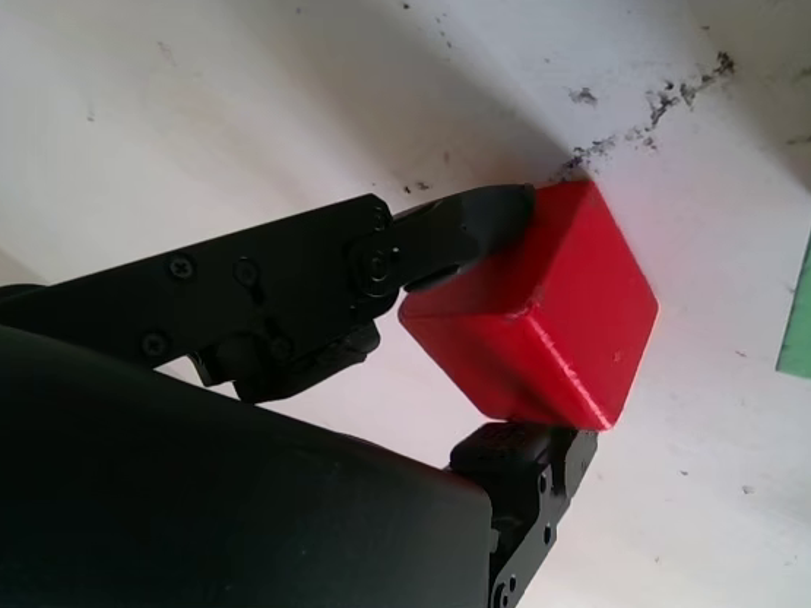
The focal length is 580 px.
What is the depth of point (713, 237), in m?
0.146
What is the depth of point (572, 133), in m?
0.141
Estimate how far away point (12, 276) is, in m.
0.550
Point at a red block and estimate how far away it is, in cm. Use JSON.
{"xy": [539, 333], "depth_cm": 12.6}
